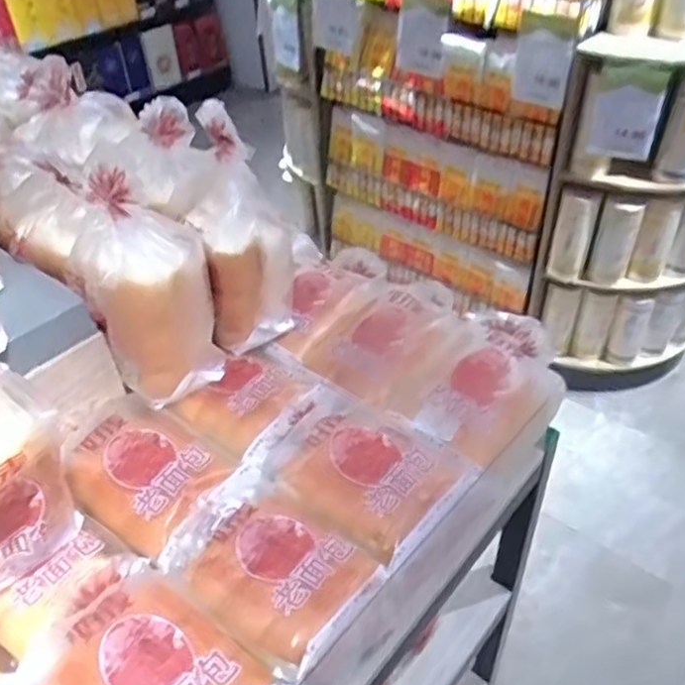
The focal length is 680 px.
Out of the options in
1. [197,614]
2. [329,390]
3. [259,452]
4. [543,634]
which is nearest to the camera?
[197,614]

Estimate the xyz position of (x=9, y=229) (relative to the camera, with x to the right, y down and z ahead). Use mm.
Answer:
(-389, -132, 802)

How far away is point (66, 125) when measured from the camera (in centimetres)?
90.9

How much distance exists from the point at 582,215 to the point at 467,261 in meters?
0.402

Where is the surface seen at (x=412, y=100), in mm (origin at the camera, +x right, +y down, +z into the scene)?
(193, -663, 1862)

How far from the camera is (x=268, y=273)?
0.808 meters

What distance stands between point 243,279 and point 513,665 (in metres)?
1.080

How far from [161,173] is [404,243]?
4.418 feet

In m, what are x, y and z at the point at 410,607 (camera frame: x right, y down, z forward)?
(0.068, 0.265, 0.670)

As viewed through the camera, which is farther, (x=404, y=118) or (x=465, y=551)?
(x=404, y=118)

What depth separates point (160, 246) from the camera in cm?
68.1

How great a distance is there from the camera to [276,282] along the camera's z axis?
32.84 inches

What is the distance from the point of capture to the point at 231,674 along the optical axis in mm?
545

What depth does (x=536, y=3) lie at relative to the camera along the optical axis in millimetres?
1605

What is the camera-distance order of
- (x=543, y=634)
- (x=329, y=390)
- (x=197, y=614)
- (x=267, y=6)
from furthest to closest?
(x=267, y=6)
(x=543, y=634)
(x=329, y=390)
(x=197, y=614)

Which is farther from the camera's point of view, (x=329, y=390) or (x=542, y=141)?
(x=542, y=141)

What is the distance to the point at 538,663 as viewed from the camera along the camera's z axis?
4.585ft

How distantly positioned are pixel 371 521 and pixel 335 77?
5.425ft

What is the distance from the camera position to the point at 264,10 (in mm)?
2235

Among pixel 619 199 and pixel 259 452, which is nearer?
pixel 259 452

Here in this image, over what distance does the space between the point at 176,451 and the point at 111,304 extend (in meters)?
0.165

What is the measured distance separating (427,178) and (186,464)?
1468 millimetres

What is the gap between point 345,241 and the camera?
234.1 centimetres
